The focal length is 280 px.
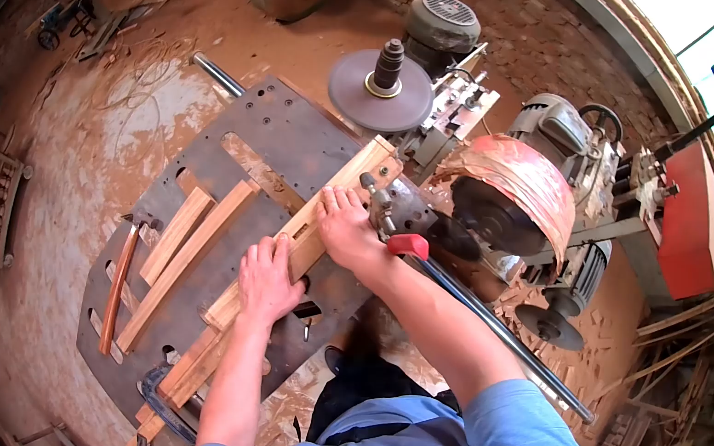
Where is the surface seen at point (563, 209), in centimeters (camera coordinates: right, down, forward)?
(29.5, -1.9, 32.5)

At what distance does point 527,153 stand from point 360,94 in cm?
37.7

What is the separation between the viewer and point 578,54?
959 mm

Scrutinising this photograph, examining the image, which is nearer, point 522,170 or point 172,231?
point 522,170

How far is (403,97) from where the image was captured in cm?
57.6

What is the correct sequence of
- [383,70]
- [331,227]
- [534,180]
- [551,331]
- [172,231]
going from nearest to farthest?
[534,180], [331,227], [172,231], [383,70], [551,331]

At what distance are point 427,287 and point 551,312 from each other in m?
0.534

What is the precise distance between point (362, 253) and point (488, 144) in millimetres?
246

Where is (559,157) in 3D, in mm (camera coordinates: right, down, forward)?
(356, -117, 394)

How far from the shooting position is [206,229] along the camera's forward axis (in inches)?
18.32

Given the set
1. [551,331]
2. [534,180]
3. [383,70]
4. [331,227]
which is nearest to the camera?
[534,180]

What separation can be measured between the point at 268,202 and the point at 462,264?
0.694 metres

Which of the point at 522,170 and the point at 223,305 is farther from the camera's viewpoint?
the point at 223,305

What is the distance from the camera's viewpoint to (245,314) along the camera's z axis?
0.398m

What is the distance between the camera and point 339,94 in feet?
1.867

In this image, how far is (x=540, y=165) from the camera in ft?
1.082

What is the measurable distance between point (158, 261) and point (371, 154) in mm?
479

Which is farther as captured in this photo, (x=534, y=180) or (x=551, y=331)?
(x=551, y=331)

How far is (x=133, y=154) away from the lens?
1280 mm

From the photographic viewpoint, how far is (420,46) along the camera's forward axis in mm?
682

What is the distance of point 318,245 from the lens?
47.7 cm

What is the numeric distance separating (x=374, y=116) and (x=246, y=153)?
0.281 metres

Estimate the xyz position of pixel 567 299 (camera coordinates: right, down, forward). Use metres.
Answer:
(0.548, 0.199, 0.567)
